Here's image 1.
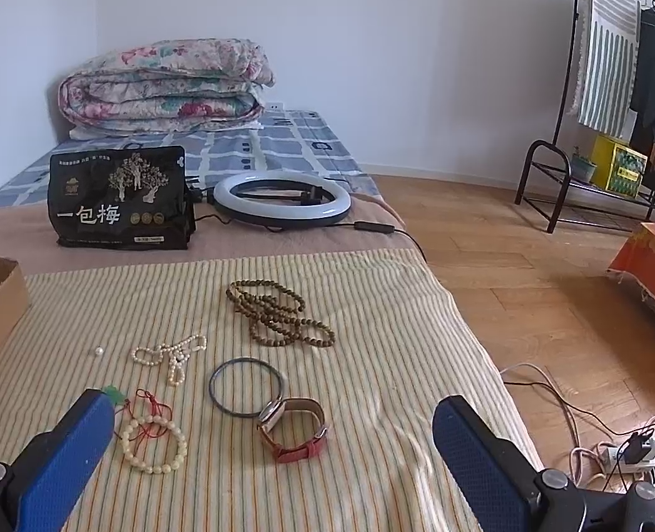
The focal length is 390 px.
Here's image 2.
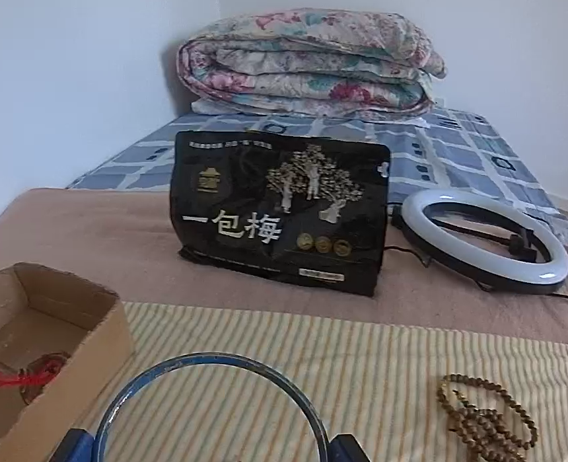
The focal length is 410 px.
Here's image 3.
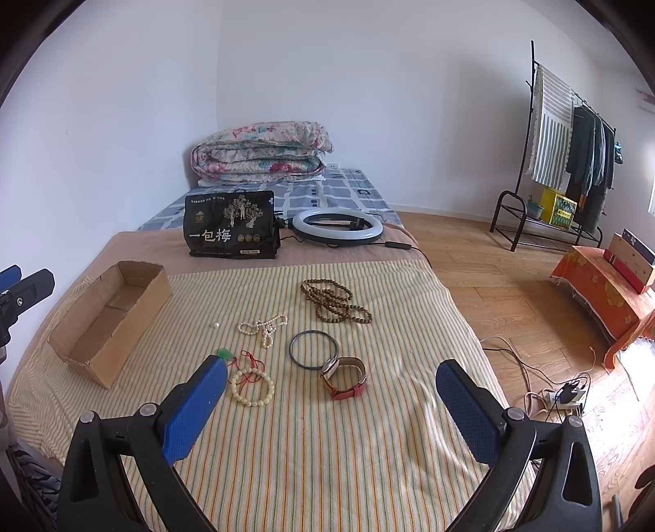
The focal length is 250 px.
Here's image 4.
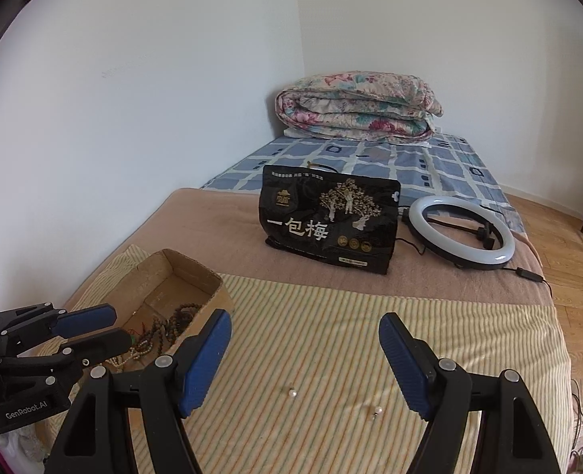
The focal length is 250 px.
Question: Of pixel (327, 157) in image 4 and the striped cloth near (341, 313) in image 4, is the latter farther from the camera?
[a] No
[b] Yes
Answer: [a]

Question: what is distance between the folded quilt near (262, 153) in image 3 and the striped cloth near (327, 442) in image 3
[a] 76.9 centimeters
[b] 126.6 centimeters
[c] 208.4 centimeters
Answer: [b]

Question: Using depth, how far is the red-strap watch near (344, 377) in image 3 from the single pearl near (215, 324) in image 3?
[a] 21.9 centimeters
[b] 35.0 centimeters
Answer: [a]

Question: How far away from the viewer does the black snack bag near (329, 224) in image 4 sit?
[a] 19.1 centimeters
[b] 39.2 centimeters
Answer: [b]

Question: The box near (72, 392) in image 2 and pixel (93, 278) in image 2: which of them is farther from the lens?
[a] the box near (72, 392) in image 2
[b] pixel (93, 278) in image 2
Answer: [b]

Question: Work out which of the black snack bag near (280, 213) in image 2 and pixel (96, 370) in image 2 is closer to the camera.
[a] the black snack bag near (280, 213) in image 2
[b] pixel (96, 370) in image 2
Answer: [b]

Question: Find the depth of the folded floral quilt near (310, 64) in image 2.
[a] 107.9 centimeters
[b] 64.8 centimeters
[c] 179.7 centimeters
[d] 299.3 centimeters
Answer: [a]

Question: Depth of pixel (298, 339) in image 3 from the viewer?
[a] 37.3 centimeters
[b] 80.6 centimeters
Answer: [a]

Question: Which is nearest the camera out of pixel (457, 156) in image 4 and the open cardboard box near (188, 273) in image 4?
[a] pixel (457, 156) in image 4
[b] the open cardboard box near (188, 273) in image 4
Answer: [b]

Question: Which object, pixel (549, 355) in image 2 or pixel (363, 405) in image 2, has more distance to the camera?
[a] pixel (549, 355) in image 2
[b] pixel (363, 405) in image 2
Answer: [a]

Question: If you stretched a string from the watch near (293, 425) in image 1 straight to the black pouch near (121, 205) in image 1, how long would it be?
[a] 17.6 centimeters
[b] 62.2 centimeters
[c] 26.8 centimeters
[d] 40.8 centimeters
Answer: [d]

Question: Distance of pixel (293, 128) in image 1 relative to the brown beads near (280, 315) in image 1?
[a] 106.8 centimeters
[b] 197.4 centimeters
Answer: [a]

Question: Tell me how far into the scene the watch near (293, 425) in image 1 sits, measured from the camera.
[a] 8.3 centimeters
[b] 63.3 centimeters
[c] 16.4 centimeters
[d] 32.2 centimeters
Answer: [d]

